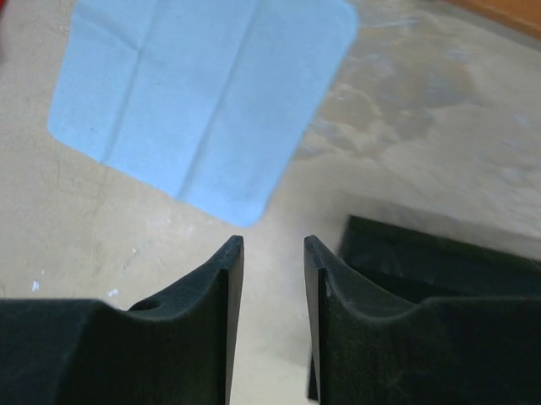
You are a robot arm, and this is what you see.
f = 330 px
Seen from the camera, of the surface at <446, 51> and the surface at <322, 333> the further one is the surface at <446, 51>.
The distance between the lens and the surface at <70, 256> is 21.6 cm.
The camera sees the surface at <321, 78> at a depth of 17.7 cm.
Looking through the camera, the surface at <73, 133> is about 19.4 cm away.
The surface at <57, 263> is at a depth of 21.8 cm.
The z-distance from the camera to the surface at <51, 179> is 20.2 cm.
